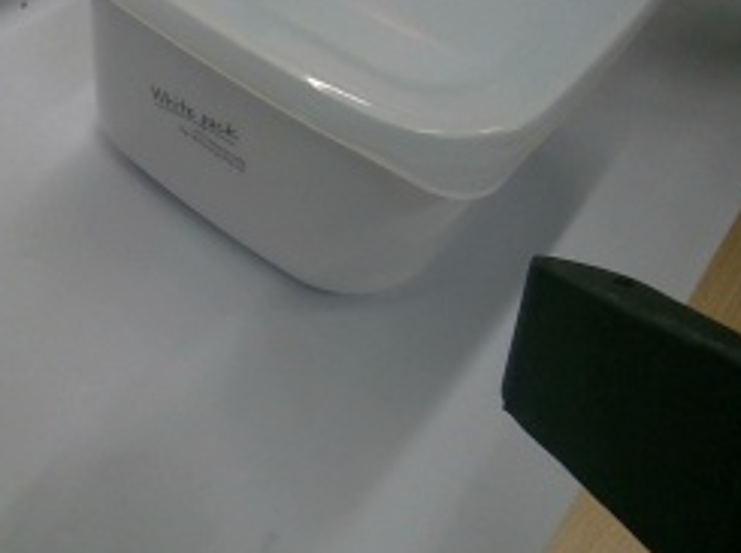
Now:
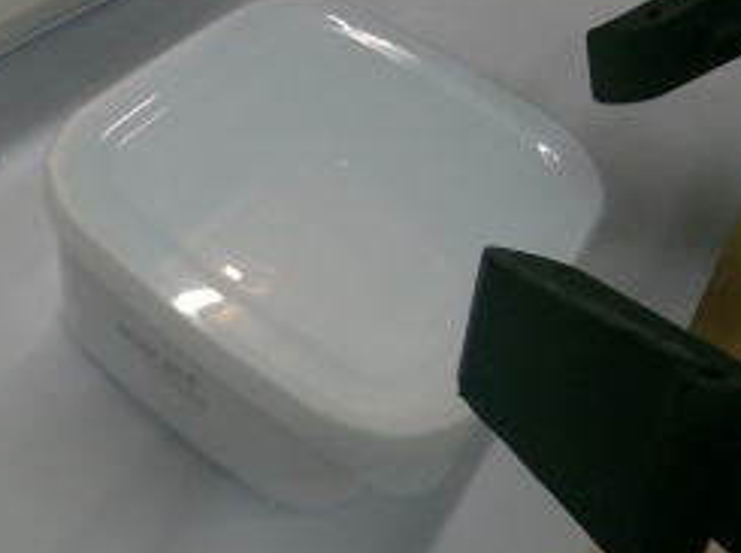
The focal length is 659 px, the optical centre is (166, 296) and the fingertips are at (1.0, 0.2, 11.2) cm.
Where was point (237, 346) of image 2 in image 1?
[282, 57]
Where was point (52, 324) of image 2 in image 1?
[87, 137]
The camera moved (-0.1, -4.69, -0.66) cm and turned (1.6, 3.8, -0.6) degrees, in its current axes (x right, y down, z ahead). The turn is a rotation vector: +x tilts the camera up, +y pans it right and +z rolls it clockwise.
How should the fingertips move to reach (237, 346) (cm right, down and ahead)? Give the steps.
Match in image 1: (282, 57)
Lens distortion: small
With the camera's turn undone = (282, 57) rotated by (-1.6, -3.8, 0.6) degrees = (239, 81)
Disparity in y = 81 − 346 = -265 px
Pixels from centre = 81 − 296 = -215 px
Depth = (focal length × move down − pixels from centre × move ahead) / disparity = (659 × (-4.69) − (-215) × (-0.66)) / (-265) = (-3090.71 − 141.9) / (-265) = -3232.61 / (-265) = 12.2 cm
Right of the camera = (x − centre x) × depth / focal length = (237 − 166) × 12.2 / 659 = 1.3 cm
Down from the camera = (y − centre y) × depth / focal length = (346 − 296) × 12.2 / 659 = 0.9 cm
From the fingertips = (right, down, depth) − fingertips = (1.3, 0.9, 12.2) − (1.0, 0.2, 11.2) = (0.3, 0.7, 1.0) cm
Is that point where the fingertips would close? maybe
